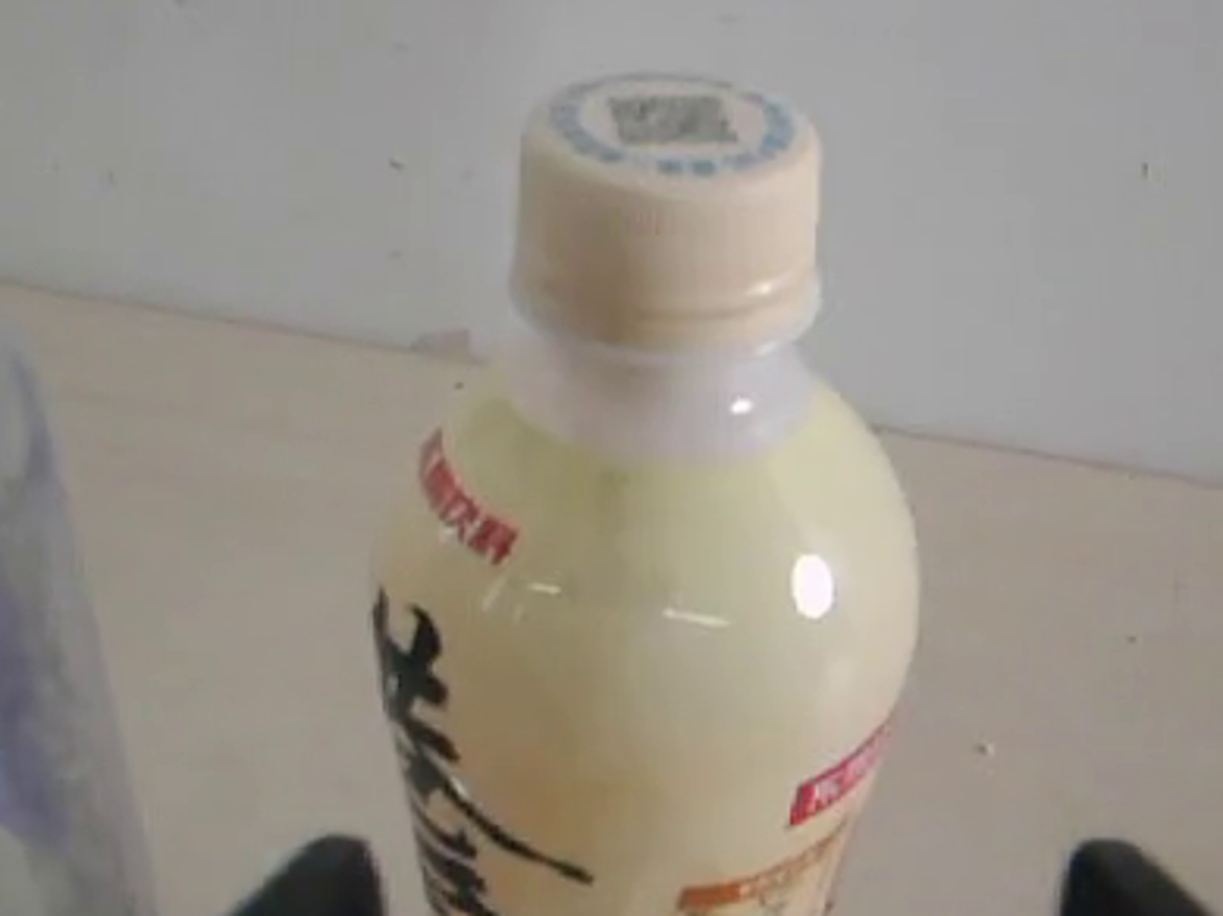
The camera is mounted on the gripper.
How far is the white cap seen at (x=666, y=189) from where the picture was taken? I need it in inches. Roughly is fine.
6
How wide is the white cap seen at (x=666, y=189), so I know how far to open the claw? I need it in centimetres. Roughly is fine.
3
